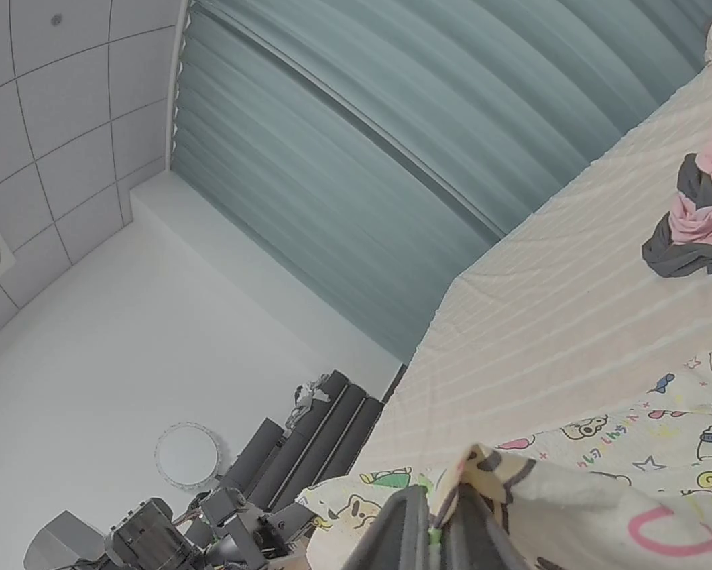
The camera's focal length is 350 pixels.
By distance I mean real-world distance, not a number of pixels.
d(the spot at pixel (660, 242), the spot at pixel (135, 322)): 3.36 m
the spot at pixel (227, 383) camera depth: 2.77 m
the spot at pixel (186, 296) camera depth: 3.02 m
depth of the spot at pixel (379, 395): 2.80 m
greater camera distance (the spot at pixel (660, 242), the spot at pixel (305, 234)): the spot at pixel (305, 234)
distance the spot at pixel (227, 383) to the spot at pixel (302, 469): 0.95 m
the spot at pixel (302, 469) z distance from camera: 2.30 m
distance from the spot at pixel (305, 234) to the spot at pixel (186, 296): 1.28 m
